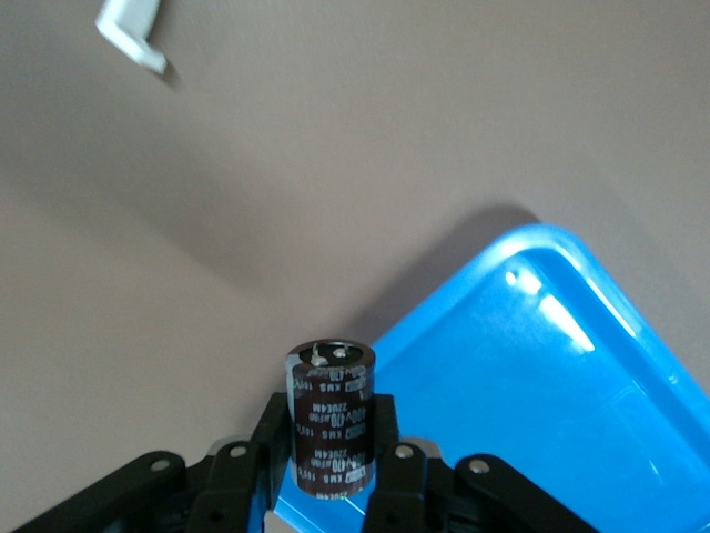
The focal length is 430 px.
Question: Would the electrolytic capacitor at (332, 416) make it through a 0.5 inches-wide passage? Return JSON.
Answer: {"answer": false}

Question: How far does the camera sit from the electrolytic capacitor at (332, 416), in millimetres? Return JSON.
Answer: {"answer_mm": 134}

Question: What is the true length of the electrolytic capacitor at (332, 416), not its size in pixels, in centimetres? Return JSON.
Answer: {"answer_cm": 5.2}

